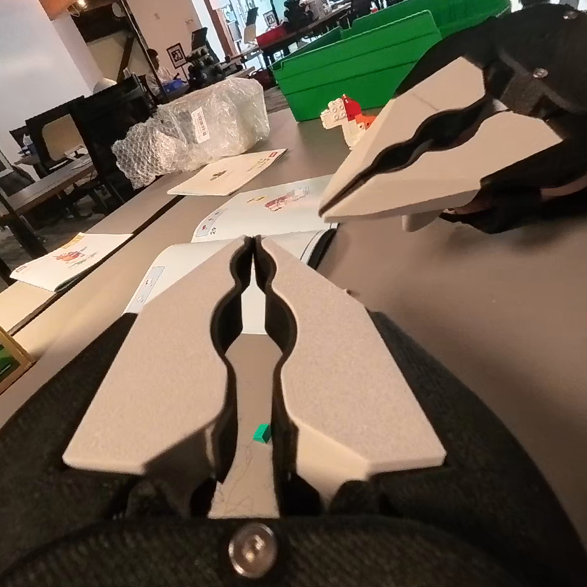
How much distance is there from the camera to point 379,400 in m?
0.077

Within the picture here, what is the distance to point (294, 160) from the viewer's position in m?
0.538

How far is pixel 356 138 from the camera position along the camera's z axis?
458mm

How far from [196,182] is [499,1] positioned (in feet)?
1.677

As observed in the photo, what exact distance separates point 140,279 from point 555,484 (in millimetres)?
366

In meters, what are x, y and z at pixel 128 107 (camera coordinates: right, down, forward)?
(-0.886, -0.998, 2.011)

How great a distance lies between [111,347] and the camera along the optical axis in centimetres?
8.4

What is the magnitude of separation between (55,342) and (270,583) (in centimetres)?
37.5

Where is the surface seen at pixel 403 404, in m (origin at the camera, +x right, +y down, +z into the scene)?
(0.020, 0.021, 0.077)

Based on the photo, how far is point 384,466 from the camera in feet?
0.218

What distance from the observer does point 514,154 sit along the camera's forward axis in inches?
6.77

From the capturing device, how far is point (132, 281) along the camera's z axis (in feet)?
1.326

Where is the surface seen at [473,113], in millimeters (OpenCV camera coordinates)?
(82, -83, 188)

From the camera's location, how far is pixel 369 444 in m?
0.069

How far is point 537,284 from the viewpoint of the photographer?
22.1 cm
